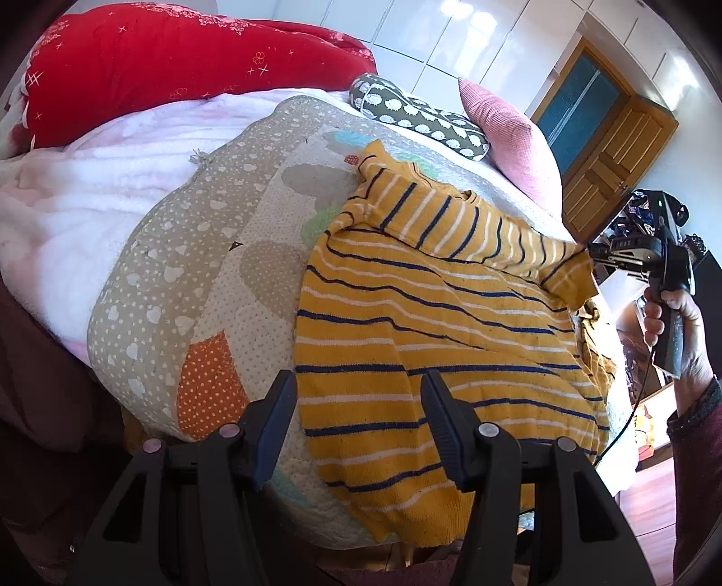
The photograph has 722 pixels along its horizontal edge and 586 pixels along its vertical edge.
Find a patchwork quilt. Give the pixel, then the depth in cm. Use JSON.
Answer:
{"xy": [203, 252], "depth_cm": 20.3}

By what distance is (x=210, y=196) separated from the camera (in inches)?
9.67

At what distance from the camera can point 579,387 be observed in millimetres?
243

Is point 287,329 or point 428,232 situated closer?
point 287,329

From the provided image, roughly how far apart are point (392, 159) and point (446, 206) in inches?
6.13

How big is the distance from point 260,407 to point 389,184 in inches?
10.98

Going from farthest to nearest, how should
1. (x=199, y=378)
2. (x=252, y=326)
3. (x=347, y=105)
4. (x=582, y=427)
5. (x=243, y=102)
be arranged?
(x=347, y=105) > (x=243, y=102) > (x=582, y=427) > (x=252, y=326) > (x=199, y=378)

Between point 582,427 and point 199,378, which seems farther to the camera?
point 582,427

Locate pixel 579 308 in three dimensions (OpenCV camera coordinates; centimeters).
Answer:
(36.0, 0.8, 34.8)

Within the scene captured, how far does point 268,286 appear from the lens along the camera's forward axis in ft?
0.68

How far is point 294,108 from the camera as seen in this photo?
44.7 centimetres

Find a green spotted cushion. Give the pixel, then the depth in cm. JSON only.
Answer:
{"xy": [418, 117], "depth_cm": 58.5}

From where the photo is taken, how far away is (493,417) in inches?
7.90

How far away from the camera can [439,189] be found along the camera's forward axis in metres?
0.43

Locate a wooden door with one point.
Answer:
[608, 148]

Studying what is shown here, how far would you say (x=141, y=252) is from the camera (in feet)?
0.58

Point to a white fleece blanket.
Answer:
(91,189)

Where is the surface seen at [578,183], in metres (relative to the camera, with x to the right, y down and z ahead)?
(2.401, -1.312, 2.105)

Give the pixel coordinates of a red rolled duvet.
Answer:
(181, 68)

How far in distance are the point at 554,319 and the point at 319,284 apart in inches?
13.55

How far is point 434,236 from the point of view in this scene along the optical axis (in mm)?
297

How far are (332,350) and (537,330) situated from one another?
23.9 centimetres

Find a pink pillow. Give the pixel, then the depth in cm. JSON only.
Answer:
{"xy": [509, 136], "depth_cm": 52.2}
